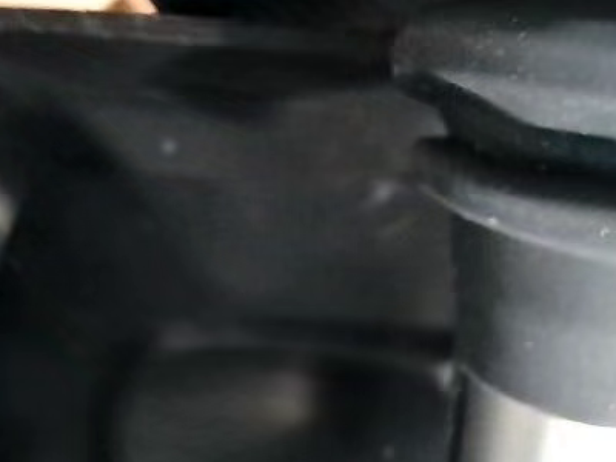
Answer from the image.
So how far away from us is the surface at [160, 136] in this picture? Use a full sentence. In this image, the depth of the surface at [160, 136] is roughly 14.8 centimetres.
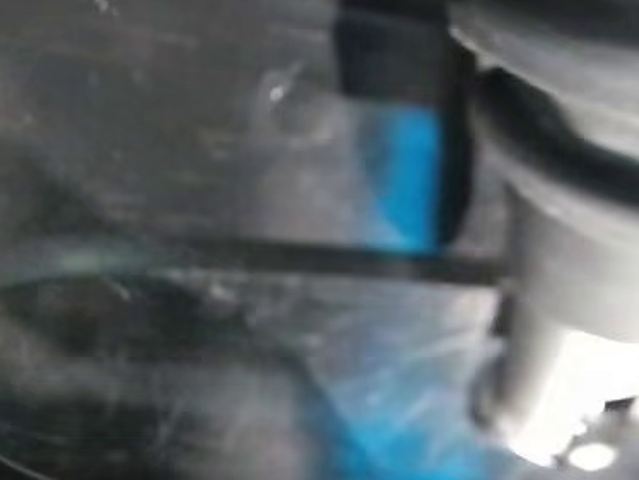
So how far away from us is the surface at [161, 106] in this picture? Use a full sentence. In this image, the depth of the surface at [161, 106] is roughly 9.5 centimetres.
